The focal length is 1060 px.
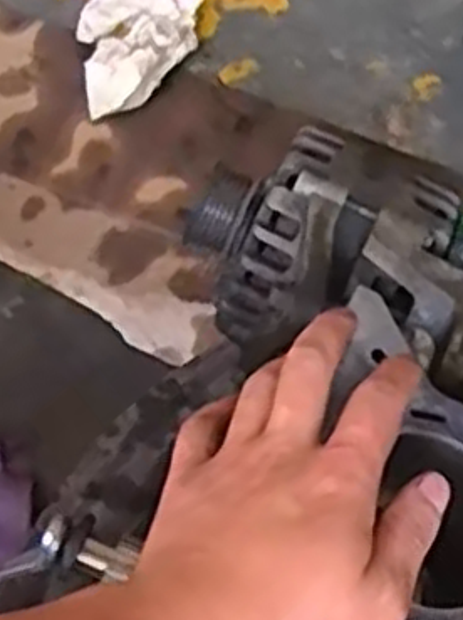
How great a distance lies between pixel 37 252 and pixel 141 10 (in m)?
0.251

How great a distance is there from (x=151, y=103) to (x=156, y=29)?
7.3 cm

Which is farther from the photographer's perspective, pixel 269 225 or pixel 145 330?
pixel 145 330

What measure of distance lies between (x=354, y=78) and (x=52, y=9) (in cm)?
28.7

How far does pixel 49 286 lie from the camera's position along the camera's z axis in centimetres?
89.3

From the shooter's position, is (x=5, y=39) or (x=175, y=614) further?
(x=5, y=39)

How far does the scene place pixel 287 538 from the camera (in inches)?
13.94

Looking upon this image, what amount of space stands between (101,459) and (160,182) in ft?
1.086

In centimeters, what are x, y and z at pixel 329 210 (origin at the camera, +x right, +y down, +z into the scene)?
(5.1, -5.0, 55.9)

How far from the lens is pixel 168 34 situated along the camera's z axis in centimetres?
99.0

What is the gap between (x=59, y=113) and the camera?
968mm

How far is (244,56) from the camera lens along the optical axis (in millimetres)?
1012

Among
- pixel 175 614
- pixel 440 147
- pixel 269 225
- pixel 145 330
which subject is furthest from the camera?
pixel 440 147

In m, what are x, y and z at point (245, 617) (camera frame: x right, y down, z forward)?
(0.005, 0.099, 0.334)

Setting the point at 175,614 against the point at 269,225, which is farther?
the point at 269,225

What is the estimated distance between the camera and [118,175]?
941 millimetres

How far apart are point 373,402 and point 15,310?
0.540 metres

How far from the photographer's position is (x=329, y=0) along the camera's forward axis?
1051 millimetres

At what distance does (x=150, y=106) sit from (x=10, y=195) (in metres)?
0.146

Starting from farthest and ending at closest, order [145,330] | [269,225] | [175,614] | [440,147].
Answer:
[440,147] → [145,330] → [269,225] → [175,614]

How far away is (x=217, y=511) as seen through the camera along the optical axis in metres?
0.371

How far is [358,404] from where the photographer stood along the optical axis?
1.308 feet

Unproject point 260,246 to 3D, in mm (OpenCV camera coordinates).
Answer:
(15, -33, 572)
